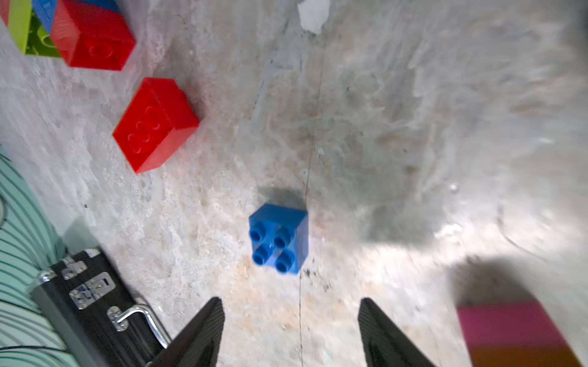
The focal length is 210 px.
Please say distance from gripper finger tip until the red brick seen at x=156, y=123.
Answer: 126 millimeters.
fingertips to the blue brick seen at x=278, y=238 under 20 millimeters? Reply YES or NO.
Answer: NO.
